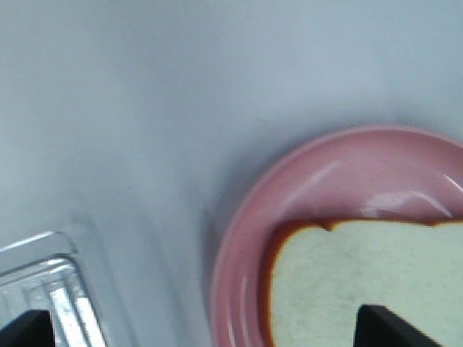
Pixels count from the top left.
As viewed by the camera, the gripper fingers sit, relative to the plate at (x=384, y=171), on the left.
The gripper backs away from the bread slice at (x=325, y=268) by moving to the left.
